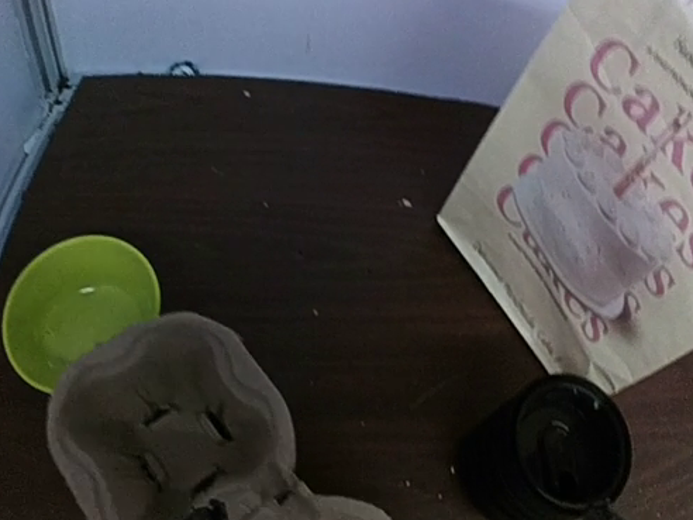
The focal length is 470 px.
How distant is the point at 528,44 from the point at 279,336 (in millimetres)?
429

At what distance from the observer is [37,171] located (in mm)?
390

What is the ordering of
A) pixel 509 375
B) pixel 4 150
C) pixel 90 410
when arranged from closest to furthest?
pixel 90 410
pixel 509 375
pixel 4 150

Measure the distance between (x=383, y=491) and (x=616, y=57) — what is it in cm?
30.7

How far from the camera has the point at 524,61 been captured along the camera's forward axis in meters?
0.507

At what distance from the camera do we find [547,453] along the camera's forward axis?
9.81 inches

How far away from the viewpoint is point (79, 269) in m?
0.307

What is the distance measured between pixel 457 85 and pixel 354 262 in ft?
0.962

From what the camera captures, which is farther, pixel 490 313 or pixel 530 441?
pixel 490 313

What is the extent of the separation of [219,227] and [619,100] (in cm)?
30.9

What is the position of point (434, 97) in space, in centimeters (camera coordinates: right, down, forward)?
(10.2, -19.6, 54.2)

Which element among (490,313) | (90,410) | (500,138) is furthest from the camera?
(490,313)

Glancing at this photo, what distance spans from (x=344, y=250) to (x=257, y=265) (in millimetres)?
73

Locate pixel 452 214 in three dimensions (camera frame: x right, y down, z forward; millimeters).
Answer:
(91, -39, 401)

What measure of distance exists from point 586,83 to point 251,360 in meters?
0.244

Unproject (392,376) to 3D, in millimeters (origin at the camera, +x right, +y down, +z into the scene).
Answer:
(33, 85, 336)

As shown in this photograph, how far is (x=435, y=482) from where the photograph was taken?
0.967 ft

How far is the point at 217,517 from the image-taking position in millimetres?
90

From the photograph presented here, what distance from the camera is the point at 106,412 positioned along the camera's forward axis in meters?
0.203

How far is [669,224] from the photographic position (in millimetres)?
227

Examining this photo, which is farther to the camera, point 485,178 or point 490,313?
point 490,313

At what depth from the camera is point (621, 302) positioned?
273 mm

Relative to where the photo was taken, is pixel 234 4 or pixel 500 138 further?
pixel 234 4
